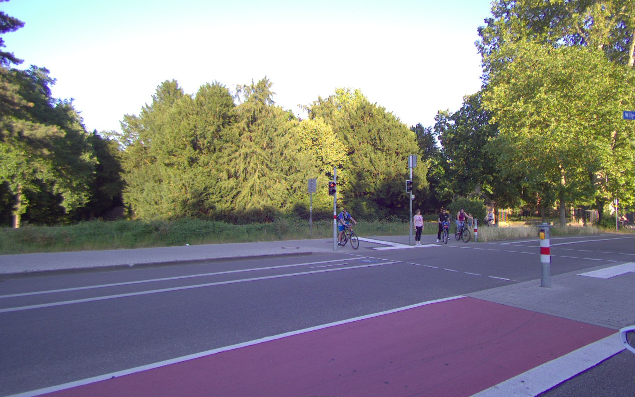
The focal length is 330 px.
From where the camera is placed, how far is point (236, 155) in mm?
36922

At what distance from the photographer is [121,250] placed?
40.0 ft

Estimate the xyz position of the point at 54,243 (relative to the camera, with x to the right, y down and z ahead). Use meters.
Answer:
(-10.35, 1.59, 12.70)

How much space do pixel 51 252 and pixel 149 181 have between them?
93.6ft

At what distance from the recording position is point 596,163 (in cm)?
2657

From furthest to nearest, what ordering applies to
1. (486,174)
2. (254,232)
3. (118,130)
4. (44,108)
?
(486,174) → (118,130) → (44,108) → (254,232)

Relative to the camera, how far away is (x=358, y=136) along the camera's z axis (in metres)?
42.3

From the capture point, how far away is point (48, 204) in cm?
4660

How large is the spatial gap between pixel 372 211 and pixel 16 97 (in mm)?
34531

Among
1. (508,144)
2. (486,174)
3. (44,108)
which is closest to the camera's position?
(508,144)

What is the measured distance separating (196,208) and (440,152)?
118 ft

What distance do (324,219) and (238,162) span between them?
10.8 m

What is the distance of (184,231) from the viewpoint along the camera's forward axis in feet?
51.0

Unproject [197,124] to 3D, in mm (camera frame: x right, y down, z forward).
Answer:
(-12188, -7319, 32458)

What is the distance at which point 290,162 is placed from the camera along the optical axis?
3471 cm

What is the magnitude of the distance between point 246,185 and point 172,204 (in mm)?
7180

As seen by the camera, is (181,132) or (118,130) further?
(118,130)

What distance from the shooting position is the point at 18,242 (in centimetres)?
1245

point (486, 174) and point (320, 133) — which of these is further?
point (486, 174)

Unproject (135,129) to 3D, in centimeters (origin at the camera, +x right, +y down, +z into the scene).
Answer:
(-2361, -877, 4160)

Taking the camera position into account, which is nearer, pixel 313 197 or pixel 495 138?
pixel 495 138

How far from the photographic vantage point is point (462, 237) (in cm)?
1803

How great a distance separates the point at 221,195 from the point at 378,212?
18.9 m
